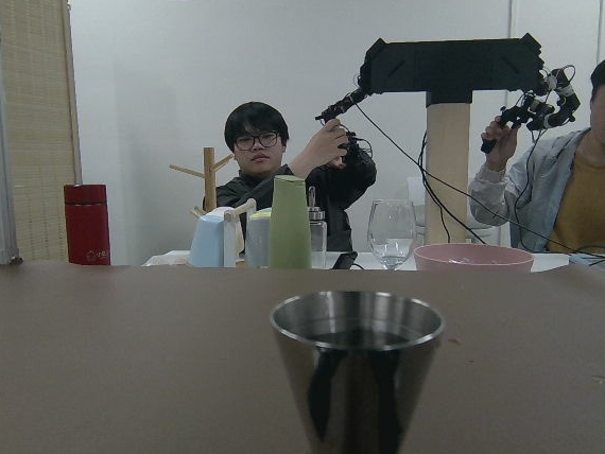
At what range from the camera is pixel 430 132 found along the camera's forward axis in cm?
126.9

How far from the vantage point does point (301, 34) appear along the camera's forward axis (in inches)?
98.52

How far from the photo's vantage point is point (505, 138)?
1.33 meters

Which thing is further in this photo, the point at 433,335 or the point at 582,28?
the point at 582,28

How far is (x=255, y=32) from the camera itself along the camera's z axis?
2515 millimetres

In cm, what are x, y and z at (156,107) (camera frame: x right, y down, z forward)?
(-76.9, -62.9, 260.0)

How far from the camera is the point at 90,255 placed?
0.77 m

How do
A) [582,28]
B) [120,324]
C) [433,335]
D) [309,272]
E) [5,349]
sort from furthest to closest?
[582,28], [309,272], [120,324], [5,349], [433,335]

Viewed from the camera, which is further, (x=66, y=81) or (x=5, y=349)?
(x=66, y=81)

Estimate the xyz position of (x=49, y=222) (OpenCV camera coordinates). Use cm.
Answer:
(-89.2, -1.7, 172.8)

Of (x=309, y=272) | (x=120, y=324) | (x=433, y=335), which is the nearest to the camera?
(x=433, y=335)

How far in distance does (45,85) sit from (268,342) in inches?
63.77

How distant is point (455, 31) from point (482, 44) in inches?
54.70

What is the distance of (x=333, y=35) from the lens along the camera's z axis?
2.50m

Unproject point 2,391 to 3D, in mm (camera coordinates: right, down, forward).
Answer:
(-209, 115, 338)

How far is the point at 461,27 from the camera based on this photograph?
245.3 centimetres

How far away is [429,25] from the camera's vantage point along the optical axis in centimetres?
246.3

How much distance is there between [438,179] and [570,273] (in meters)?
0.64

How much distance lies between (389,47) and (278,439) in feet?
3.73

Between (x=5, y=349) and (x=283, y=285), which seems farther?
(x=283, y=285)

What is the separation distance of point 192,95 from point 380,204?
6.704ft

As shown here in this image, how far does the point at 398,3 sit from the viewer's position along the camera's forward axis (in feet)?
8.06

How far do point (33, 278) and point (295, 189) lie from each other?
0.39m
